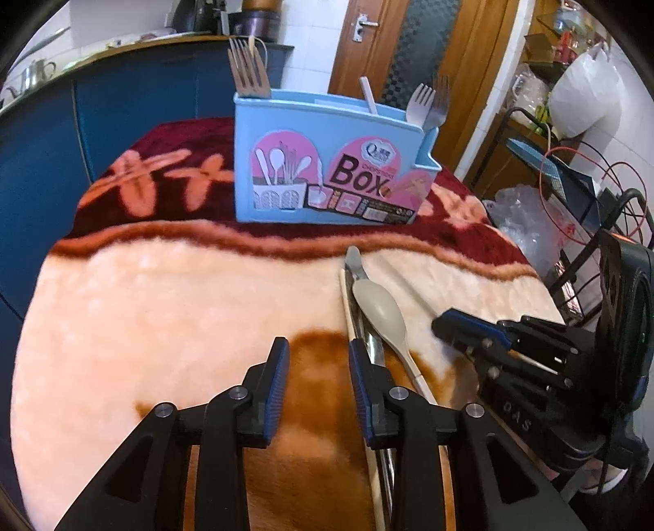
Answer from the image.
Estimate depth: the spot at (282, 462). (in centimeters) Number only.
10.3
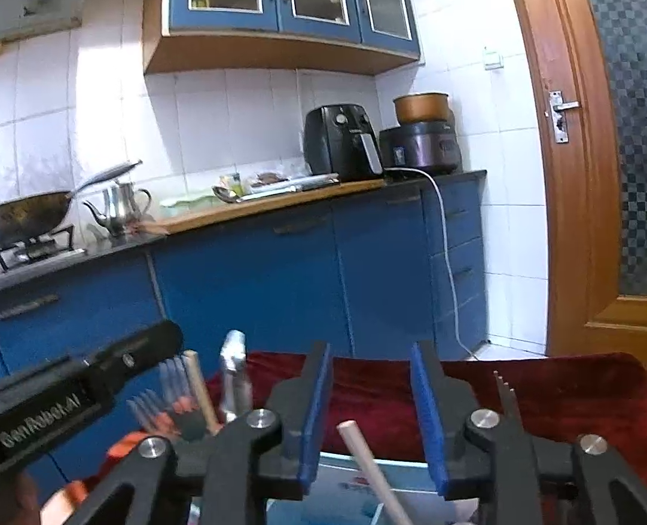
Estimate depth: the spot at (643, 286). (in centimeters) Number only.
89.4
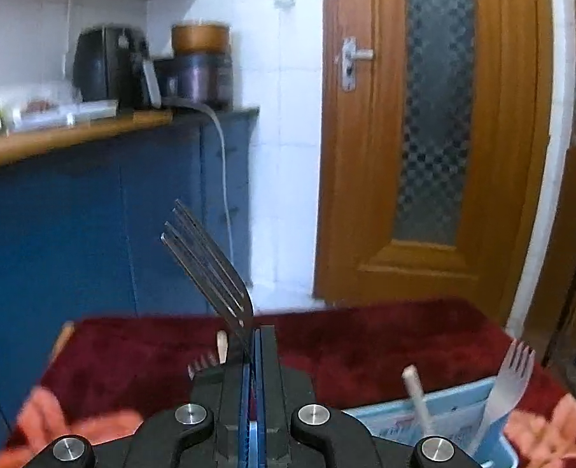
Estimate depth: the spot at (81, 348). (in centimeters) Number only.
39.0
